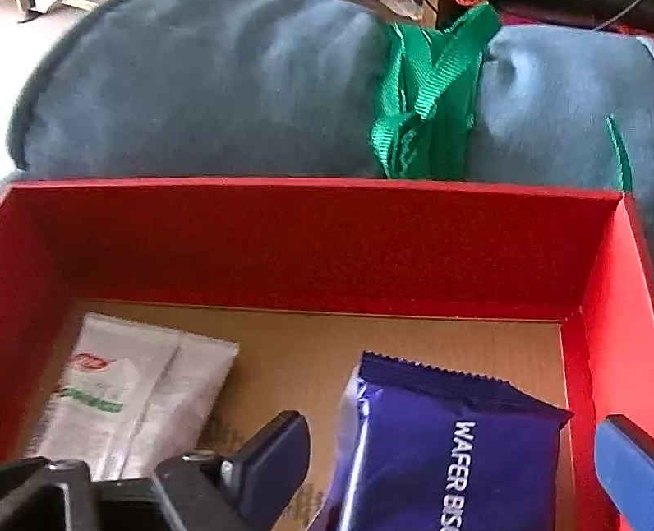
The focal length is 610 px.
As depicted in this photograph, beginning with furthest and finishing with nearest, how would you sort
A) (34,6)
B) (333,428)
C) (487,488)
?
(34,6), (333,428), (487,488)

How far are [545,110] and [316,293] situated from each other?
0.465 feet

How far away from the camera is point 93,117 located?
269mm

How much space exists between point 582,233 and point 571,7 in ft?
1.846

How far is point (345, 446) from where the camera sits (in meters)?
0.203

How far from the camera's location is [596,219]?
0.220m

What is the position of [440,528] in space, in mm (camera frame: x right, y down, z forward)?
(33, 83, 179)

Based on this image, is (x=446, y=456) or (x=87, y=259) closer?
(x=446, y=456)

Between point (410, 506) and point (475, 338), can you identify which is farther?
point (475, 338)

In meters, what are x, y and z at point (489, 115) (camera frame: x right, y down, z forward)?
(0.078, -0.074, 0.287)

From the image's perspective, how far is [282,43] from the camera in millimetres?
310

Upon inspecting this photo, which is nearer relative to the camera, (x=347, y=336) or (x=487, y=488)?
(x=487, y=488)

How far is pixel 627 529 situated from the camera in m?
0.171

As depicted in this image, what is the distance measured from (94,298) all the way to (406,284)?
15.8cm

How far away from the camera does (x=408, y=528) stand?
0.592 ft

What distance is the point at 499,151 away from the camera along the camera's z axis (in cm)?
27.5

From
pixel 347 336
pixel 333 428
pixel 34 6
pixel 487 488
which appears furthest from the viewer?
pixel 34 6

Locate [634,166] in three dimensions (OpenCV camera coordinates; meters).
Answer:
(0.140, -0.047, 0.255)

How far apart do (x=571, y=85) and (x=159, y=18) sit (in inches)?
8.70

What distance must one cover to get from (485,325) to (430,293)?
0.028 meters

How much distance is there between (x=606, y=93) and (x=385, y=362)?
7.31 inches

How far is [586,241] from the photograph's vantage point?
0.228 metres

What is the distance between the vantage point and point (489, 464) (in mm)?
185
